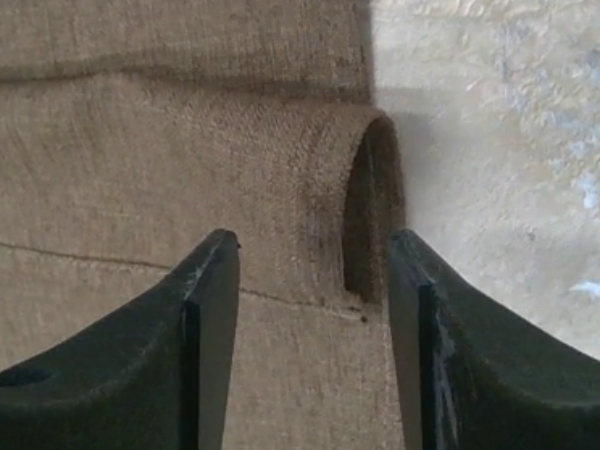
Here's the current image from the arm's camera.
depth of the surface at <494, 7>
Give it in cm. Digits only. 16.9
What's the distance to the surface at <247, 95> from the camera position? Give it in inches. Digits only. 7.6
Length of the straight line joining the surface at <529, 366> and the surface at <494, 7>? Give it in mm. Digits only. 117
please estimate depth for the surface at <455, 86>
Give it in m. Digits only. 0.178
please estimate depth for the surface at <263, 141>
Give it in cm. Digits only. 18.6
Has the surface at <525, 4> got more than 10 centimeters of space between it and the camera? yes
